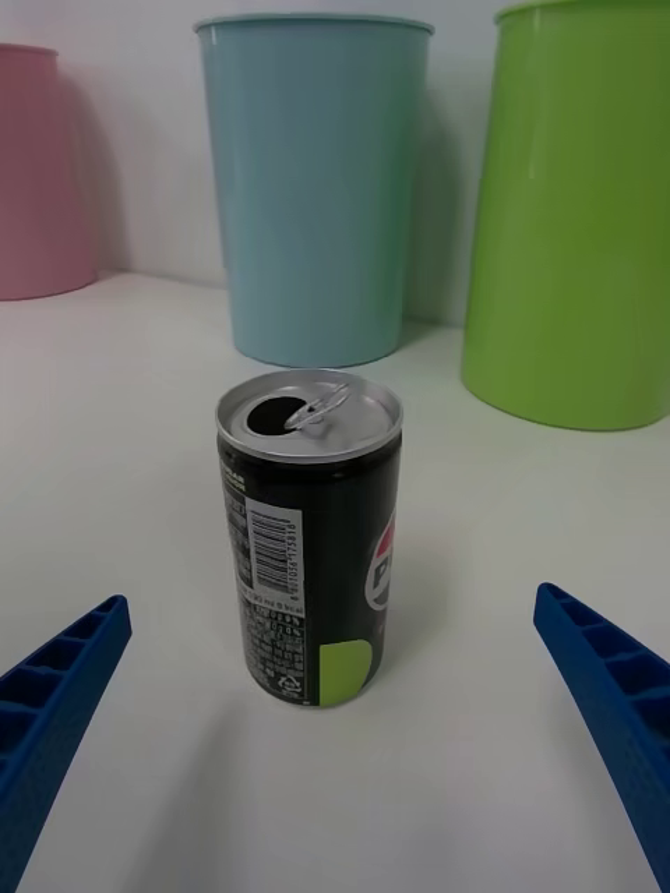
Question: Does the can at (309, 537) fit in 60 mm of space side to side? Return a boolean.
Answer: true

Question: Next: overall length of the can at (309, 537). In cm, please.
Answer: around 11 cm

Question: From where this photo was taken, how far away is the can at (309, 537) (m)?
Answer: around 0.14 m

